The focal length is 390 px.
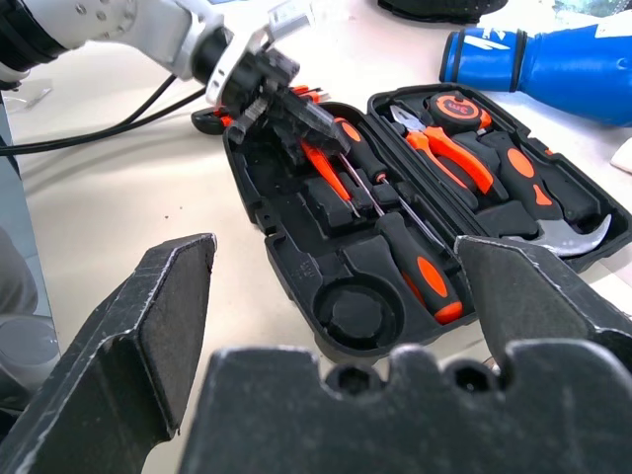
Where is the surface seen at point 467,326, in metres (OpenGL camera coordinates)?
(0.105, -0.061, -0.260)

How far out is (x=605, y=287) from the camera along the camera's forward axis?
28.5 centimetres

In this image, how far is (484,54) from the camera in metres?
0.458

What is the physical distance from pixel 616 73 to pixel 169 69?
0.428 m

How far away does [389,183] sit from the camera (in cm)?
34.0

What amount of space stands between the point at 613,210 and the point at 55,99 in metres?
0.517

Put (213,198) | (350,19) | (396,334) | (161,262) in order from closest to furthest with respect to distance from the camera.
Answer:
(161,262), (396,334), (213,198), (350,19)

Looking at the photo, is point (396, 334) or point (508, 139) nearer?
point (396, 334)

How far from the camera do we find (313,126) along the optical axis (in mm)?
317

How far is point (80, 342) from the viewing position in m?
0.058

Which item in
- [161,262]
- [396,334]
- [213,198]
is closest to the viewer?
[161,262]

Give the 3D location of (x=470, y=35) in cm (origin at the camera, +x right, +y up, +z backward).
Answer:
(19.5, 24.7, -47.2)

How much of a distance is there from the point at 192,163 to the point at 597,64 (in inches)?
16.51

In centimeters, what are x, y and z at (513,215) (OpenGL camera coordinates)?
(16.1, 1.6, -30.9)

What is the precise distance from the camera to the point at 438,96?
0.413 metres

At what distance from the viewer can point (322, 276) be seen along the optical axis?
0.259m

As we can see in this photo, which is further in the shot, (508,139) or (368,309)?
(508,139)

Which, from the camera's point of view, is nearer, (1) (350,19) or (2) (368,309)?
(2) (368,309)

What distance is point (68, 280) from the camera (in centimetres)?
25.9

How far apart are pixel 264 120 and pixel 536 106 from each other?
0.342 m

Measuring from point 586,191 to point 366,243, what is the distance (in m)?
0.209

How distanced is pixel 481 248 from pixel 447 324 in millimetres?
162

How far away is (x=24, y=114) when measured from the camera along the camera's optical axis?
0.365m
